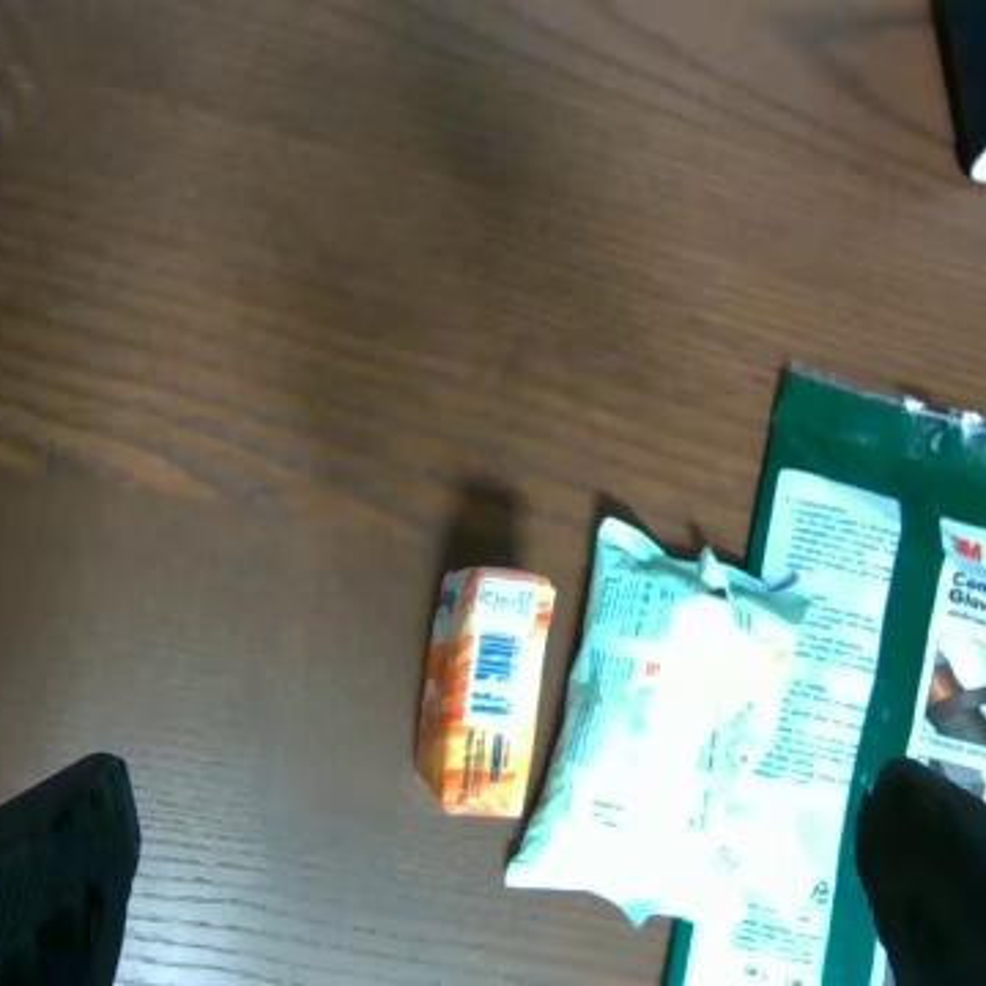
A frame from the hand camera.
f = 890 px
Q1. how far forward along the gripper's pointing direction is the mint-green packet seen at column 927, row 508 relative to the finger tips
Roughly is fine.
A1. 247 millimeters

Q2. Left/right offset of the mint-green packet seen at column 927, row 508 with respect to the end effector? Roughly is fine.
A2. 175 millimeters right

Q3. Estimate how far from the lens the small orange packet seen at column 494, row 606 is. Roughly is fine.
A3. 275 millimeters

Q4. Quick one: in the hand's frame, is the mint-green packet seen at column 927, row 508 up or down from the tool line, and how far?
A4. 89 millimeters down

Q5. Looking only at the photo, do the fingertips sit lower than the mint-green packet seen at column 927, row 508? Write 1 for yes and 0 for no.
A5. 1

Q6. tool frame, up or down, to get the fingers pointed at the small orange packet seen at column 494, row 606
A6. down

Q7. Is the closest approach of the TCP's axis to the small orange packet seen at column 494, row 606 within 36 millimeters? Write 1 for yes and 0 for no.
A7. 0

